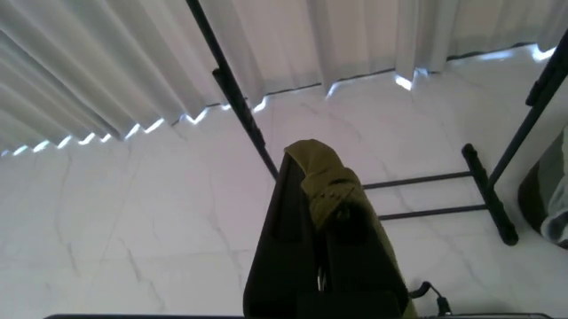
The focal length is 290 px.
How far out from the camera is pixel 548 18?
1235 millimetres

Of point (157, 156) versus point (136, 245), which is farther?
point (157, 156)

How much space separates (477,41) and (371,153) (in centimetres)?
76.5

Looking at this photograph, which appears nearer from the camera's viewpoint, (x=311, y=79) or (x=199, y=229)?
(x=199, y=229)

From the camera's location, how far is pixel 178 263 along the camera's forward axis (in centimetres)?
120.9

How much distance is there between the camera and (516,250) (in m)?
0.925

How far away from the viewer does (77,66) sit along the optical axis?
140.0 cm

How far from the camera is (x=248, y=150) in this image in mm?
1474

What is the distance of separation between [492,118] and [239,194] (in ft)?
3.795

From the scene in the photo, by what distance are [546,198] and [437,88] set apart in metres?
0.732

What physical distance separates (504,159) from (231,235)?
101.9 centimetres

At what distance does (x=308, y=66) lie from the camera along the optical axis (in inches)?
59.04

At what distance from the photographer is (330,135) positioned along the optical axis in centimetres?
139.5

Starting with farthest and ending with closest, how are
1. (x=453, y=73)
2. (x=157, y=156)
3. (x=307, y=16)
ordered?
(x=157, y=156)
(x=453, y=73)
(x=307, y=16)

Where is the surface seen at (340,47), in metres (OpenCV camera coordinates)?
(0.286, -0.567, 1.412)

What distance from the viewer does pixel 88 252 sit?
135.7 centimetres

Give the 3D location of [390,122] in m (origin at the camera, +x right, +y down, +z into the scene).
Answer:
(0.505, -0.184, 1.344)

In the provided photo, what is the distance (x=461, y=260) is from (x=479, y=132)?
0.566m

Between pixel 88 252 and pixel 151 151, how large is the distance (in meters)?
0.591

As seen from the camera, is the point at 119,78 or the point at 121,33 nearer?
the point at 121,33

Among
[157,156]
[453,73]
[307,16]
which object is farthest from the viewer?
[157,156]

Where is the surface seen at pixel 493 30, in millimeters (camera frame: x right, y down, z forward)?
(969, -607, 1305)

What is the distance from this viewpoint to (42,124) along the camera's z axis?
1751mm
